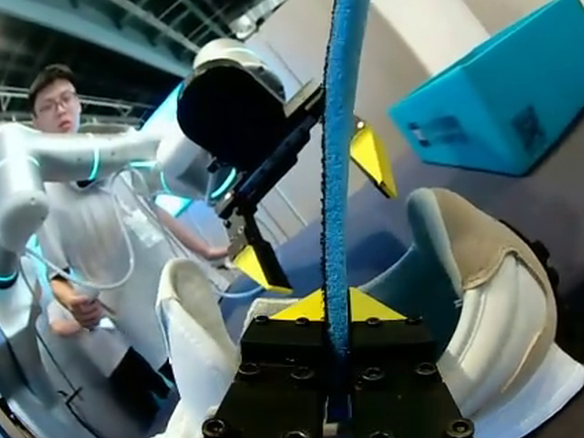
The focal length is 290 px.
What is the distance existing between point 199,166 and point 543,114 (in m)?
0.428

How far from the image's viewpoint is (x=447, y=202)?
0.098 meters

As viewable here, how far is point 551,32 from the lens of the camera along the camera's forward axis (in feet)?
0.619

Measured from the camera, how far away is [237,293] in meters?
0.733

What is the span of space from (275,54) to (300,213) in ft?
3.727

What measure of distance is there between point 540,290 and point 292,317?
0.300ft

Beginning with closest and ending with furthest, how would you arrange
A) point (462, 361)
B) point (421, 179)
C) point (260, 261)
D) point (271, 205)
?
1. point (462, 361)
2. point (260, 261)
3. point (421, 179)
4. point (271, 205)

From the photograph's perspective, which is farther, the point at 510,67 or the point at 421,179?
the point at 421,179

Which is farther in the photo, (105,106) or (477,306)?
(105,106)

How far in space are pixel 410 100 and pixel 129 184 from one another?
28.13 inches

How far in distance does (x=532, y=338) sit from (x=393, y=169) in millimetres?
688

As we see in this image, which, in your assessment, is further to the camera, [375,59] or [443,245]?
[375,59]

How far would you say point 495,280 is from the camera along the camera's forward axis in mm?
76

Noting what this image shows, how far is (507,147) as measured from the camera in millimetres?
241

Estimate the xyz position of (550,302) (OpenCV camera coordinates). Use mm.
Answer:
(95, 37, 75)

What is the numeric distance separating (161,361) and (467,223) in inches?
30.92

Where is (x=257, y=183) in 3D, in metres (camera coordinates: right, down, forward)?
(-0.028, -0.028, 0.232)

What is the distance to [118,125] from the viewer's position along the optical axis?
17.895 ft

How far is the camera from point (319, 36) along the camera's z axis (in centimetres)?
152.1

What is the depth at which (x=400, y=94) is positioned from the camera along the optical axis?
57.88 inches

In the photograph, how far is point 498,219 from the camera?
0.754ft

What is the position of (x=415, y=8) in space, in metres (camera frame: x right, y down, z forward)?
(0.696, -1.247, 1.270)

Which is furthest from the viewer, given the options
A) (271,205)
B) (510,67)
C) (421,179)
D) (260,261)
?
(271,205)
